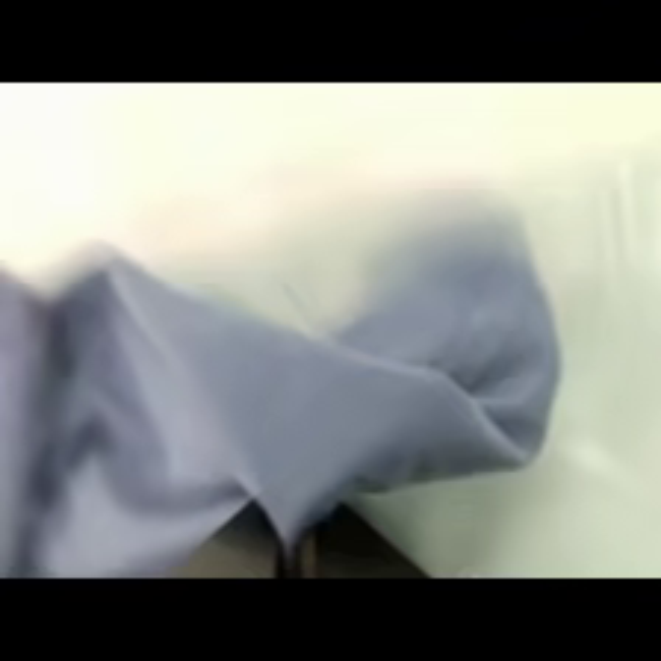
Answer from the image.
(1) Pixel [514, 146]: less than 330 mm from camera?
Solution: Yes.
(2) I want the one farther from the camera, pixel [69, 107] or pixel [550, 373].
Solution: Pixel [69, 107].
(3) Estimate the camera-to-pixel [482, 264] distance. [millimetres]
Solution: 197 mm.
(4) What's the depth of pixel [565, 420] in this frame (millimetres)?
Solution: 196 mm.
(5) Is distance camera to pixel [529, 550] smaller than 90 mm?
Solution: No.
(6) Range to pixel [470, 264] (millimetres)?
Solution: 199 mm.
